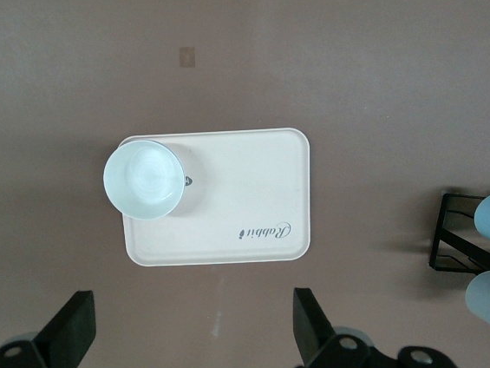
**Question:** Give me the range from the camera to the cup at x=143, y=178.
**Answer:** About 538 millimetres

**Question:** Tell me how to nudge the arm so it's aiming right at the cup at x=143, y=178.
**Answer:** Left 108 millimetres and up 14 millimetres

